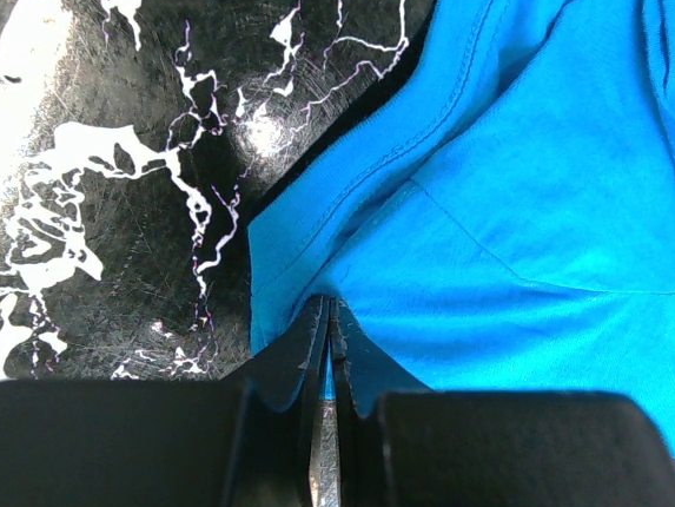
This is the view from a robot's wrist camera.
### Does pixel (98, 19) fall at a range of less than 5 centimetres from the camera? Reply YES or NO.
NO.

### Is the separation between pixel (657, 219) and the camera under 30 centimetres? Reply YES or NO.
YES.

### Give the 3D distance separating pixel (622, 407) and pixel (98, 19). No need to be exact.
Roughly 12 centimetres.

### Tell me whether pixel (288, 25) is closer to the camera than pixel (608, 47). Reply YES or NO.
YES.

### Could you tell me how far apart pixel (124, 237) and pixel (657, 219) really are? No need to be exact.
Roughly 19 centimetres.

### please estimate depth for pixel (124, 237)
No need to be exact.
Roughly 12 centimetres.

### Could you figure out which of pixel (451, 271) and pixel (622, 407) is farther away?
Pixel (451, 271).

